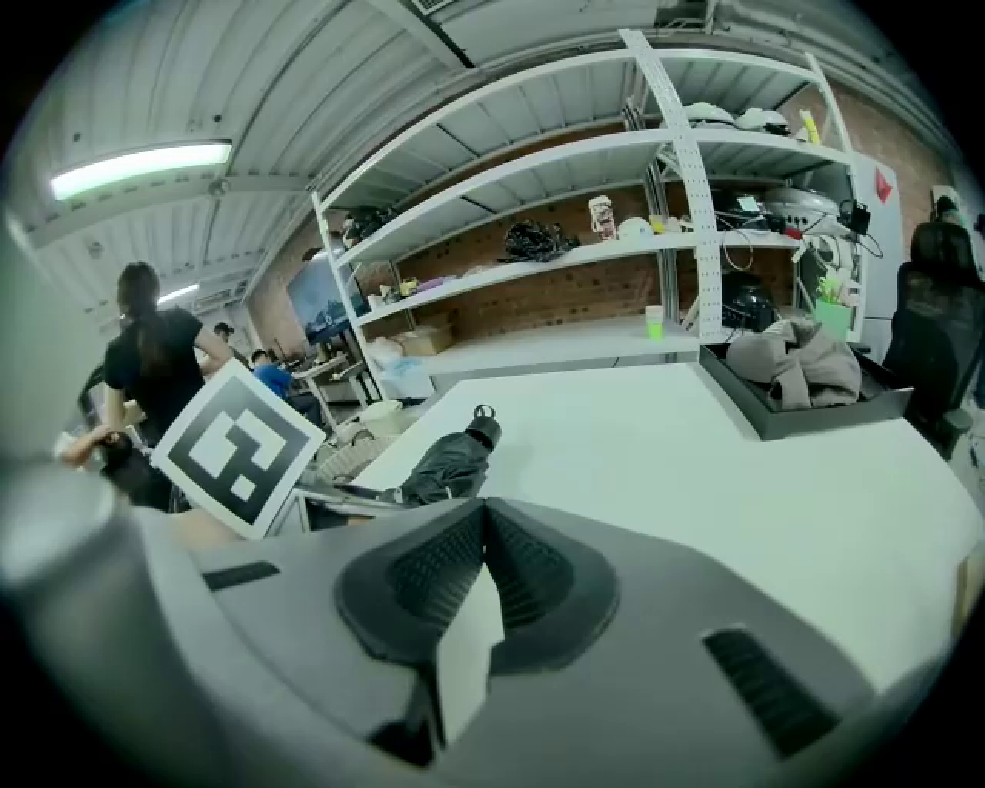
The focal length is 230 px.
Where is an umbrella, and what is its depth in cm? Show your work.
Location: (447, 460)
Opposite edges: (433, 443), (480, 482)
Apparent size = √((480 − 433)² + (482 − 443)²) = 61 px
True size ≈ 5.6 cm
Depth = focal length × true size / apparent size = 230 × 5.6 / 61 = 21.1 cm
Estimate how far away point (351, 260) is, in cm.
124.7
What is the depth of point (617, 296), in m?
1.323
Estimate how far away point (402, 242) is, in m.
1.325
